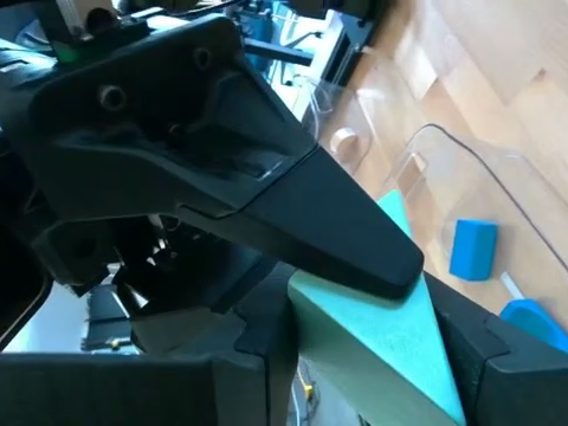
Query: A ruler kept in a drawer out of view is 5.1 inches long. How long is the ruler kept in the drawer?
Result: The ruler in the drawer is 5.1 inches long.
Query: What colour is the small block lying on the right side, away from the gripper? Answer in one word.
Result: Blue
Query: From this vantage point, how far off is pixel (173,154)? In inches, please. Digits only.
Result: 3.3
Query: Estimate how far from the lens pixel (134,194) is. In inches, please. Digits only.
Result: 3.4
Query: Compute the depth of pixel (379,134) in camera coordinates. In inches, please. Digits only.
Result: 24.4
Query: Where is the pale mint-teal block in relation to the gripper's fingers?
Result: The pale mint-teal block is between the gripper's fingers.
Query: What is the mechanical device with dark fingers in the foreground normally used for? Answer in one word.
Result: Gripping
Query: Tell me the distance from the camera to the pale mint-teal rectangular block near (376,326). In inches, please. Digits only.
Result: 2.7
